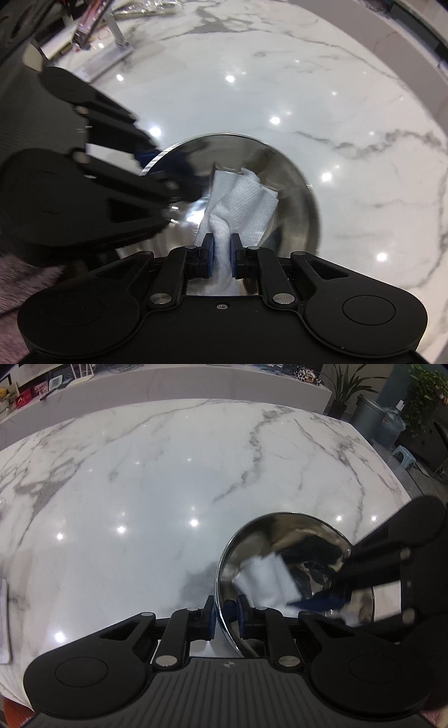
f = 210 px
**Question:** please estimate depth for the bowl seen at column 249, row 543
Roughly is fine.
**Answer:** Its depth is about 0.17 metres.

**Question:** Which one's further back, the bench seen at column 168, row 490 or the spot at pixel column 328, row 536?
**Answer:** The bench seen at column 168, row 490, I'd say.

**Question:** Estimate, in the real 3D scene, the distance from the bench seen at column 168, row 490 to the bowl seen at column 249, row 543. Roughly is fine.
**Answer:** Straight line: 0.14 metres.

**Question:** State how much farther from the camera the spot at pixel column 135, row 498 is than the spot at pixel column 272, row 655. Roughly is fine.
**Answer:** Close to 0.17 metres.

**Question:** Let me know the depth of the spot at pixel column 272, row 437. Roughly is fine.
**Answer:** Close to 0.35 metres.

**Question:** Are the camera and the spot at pixel column 137, row 606 separated by more than 0.4 metres?
**Answer:** No

